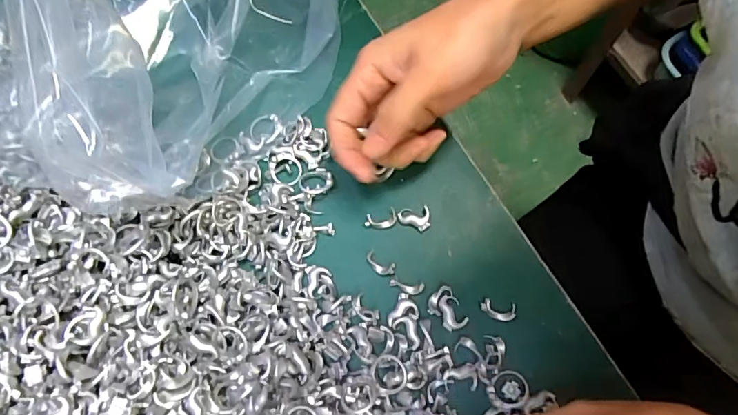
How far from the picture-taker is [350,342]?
0.885 feet

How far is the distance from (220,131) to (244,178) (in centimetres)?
4.0

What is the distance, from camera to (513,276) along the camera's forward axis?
28.2 centimetres

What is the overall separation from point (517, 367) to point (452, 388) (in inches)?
1.57

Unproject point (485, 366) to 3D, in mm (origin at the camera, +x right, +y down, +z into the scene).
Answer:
(66, 90, 262)

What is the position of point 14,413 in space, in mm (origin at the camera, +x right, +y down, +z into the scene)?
(-162, 94, 211)

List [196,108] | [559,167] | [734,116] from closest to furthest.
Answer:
[734,116] < [196,108] < [559,167]

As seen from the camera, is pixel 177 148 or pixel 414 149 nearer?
pixel 414 149

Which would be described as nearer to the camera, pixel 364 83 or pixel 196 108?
pixel 364 83

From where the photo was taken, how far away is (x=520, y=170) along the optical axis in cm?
105.8

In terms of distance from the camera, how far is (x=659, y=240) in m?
0.374

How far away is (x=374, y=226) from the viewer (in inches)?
11.47

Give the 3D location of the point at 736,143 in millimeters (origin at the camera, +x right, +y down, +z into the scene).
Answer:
(162, -28, 205)

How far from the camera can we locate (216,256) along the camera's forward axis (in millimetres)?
279

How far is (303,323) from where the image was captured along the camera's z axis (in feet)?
0.900

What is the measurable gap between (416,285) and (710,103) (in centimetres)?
17.3

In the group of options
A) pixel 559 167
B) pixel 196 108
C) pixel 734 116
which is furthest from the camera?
pixel 559 167

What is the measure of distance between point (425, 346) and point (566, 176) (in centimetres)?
93.5

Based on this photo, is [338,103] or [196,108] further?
[196,108]

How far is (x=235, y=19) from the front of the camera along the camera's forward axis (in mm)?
298

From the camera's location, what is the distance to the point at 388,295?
0.279m

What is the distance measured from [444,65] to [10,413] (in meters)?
0.258

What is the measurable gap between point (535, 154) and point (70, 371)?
102.5 centimetres
